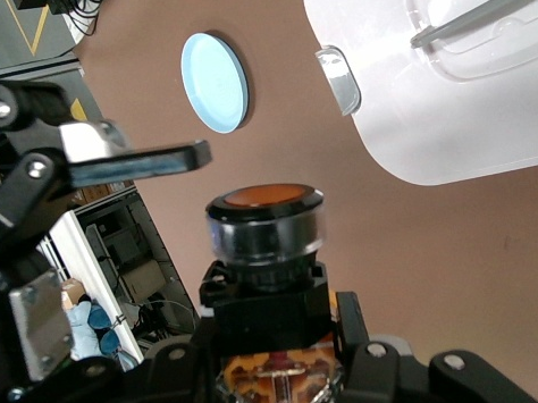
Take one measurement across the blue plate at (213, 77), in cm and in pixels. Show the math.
Physical span ~ 18.5 cm
Edge pixels: (198, 33), (231, 131)
Span in pixels = sqrt((231 - 198)**2 + (131 - 33)**2) = 103 px
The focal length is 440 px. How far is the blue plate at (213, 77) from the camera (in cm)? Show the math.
Distance from the camera = focal length * physical span / span in pixels = 440 * 18.5 / 103 = 79.0 cm
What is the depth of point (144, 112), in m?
1.093
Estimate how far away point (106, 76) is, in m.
1.185
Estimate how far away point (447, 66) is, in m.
0.336
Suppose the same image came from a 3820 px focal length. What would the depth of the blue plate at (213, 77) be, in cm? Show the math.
Distance from the camera = focal length * physical span / span in pixels = 3820 * 18.5 / 103 = 686.1 cm
